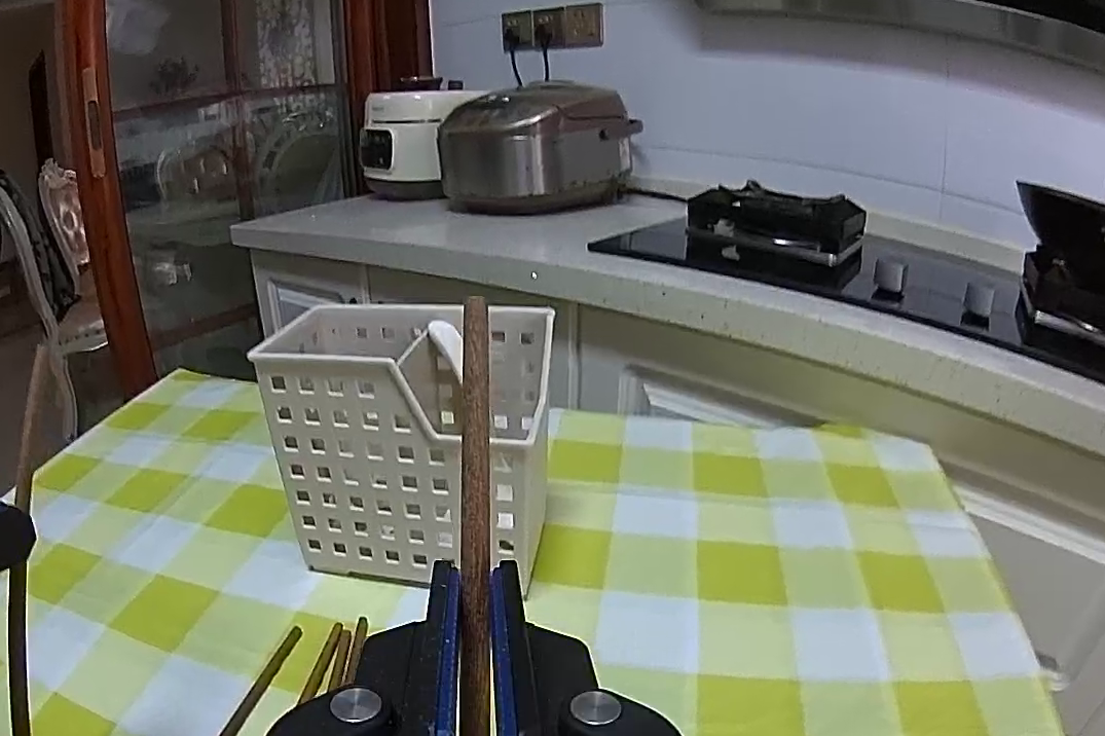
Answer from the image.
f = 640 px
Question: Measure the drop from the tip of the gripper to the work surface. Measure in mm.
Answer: About 164 mm

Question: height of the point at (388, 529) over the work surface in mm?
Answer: About 41 mm

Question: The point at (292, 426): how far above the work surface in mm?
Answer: About 107 mm

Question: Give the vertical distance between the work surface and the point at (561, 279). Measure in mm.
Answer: About 78 mm

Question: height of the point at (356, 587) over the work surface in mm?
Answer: About 0 mm

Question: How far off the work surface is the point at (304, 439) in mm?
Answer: About 99 mm

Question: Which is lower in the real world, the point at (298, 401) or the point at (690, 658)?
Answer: The point at (690, 658)

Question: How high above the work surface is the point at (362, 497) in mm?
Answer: About 65 mm

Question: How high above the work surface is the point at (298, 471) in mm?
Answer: About 75 mm

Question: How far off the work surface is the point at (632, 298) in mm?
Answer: About 73 mm

